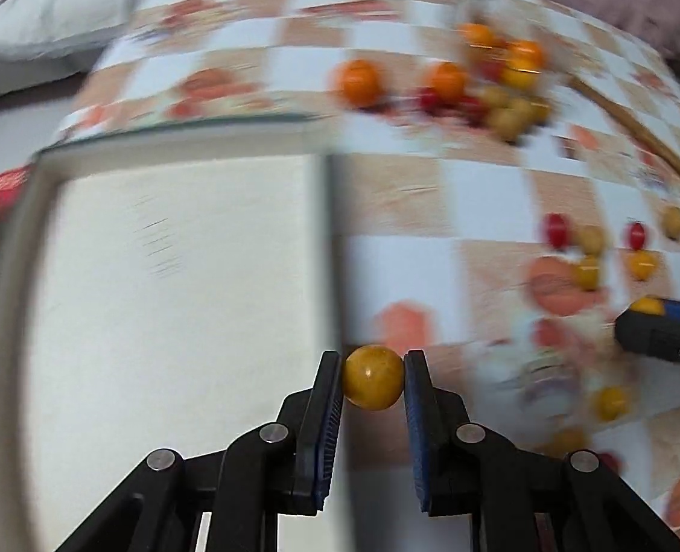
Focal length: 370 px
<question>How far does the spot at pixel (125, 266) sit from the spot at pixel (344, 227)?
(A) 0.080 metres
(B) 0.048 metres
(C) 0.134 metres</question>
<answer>C</answer>
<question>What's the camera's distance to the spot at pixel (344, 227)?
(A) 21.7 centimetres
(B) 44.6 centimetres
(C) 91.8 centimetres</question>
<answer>A</answer>
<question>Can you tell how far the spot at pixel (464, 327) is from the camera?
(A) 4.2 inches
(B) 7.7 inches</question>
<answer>B</answer>
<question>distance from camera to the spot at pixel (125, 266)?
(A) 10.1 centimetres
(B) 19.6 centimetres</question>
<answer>B</answer>
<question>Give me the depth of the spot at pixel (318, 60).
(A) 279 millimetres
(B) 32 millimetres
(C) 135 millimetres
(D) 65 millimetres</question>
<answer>A</answer>
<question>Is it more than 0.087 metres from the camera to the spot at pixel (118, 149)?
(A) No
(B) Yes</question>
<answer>B</answer>
